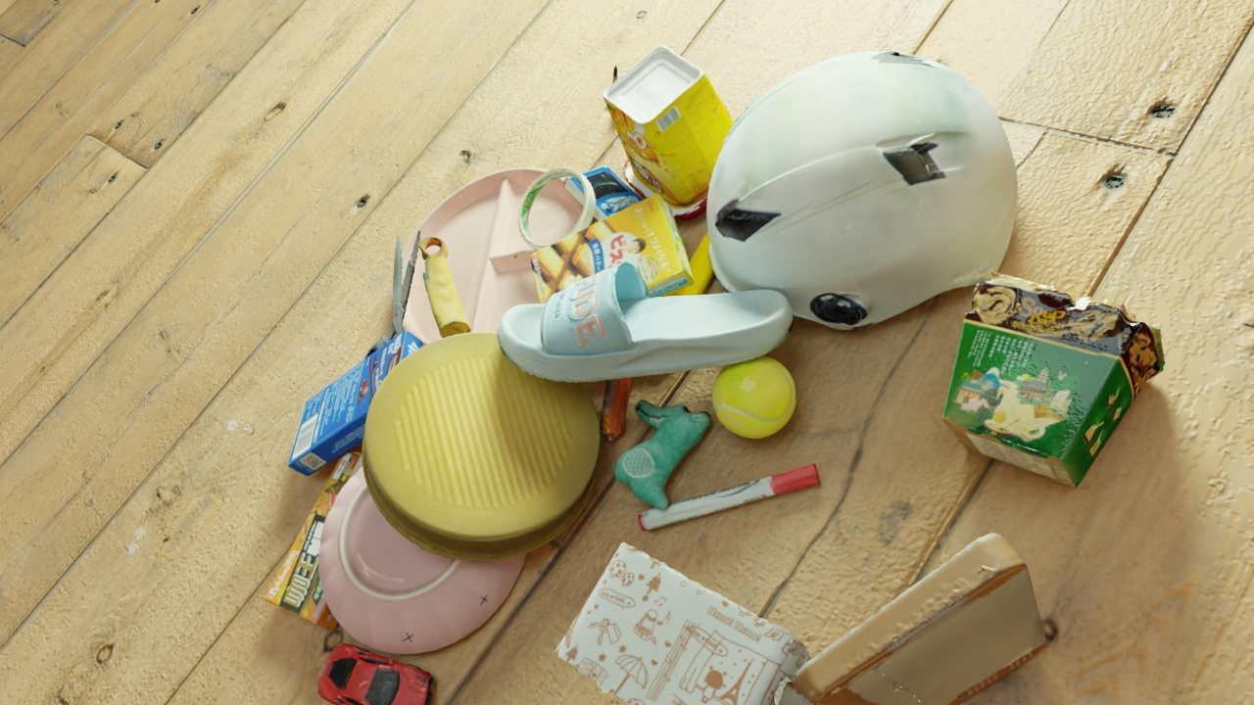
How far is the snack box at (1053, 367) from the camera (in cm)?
60.5
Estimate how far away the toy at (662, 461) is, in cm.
73.8
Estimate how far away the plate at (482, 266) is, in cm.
92.9
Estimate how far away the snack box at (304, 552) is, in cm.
82.3
